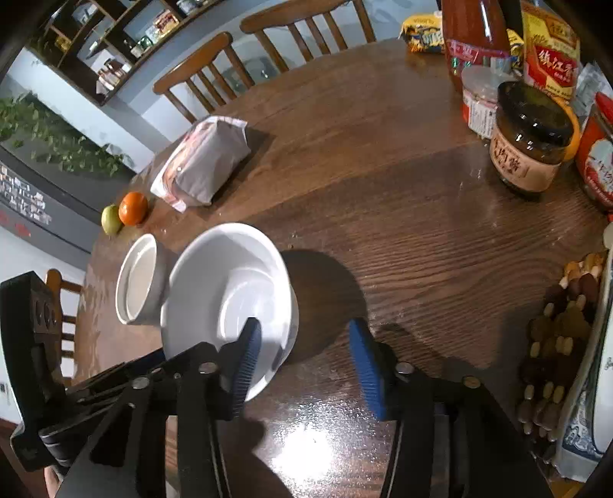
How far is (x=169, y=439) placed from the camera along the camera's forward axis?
17.1cm

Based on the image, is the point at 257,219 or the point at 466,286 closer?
the point at 466,286

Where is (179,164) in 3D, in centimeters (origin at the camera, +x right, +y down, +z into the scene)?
(-13.6, -10.8, 21.7)

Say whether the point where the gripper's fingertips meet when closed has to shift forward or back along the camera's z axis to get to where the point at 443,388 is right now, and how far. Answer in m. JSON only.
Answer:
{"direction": "back", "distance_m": 0.060}

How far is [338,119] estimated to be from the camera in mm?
224

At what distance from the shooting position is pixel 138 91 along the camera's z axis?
80.6 cm

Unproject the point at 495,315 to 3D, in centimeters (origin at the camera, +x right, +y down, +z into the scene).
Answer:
(11.8, 3.3, 10.8)

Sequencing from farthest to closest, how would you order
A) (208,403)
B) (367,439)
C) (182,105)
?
1. (182,105)
2. (367,439)
3. (208,403)

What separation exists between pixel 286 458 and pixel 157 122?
162.1cm

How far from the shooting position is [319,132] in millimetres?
227

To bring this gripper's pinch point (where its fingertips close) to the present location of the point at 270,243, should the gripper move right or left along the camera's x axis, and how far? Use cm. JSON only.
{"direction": "left", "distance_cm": 2.0}

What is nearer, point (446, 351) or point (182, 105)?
point (446, 351)

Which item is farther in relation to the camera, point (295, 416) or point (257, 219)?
point (257, 219)

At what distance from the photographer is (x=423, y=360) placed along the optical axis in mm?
120

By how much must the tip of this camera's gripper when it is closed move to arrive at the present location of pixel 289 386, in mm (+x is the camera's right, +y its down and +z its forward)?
(-11, 50, 19)

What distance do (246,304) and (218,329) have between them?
35 millimetres

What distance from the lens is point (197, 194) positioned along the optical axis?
0.766 feet

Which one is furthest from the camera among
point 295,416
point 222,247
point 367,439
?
point 222,247

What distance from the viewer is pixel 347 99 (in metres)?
0.23

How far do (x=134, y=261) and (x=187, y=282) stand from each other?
90 mm

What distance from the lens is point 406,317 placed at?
0.13 metres

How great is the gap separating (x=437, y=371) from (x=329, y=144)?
21.5 centimetres

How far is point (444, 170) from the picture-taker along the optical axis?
0.503 ft

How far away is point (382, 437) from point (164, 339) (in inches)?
6.49

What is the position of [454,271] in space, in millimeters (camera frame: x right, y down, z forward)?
(96, 6, 129)

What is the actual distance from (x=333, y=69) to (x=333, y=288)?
0.34 m

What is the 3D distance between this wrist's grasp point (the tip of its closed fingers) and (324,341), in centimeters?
2.9
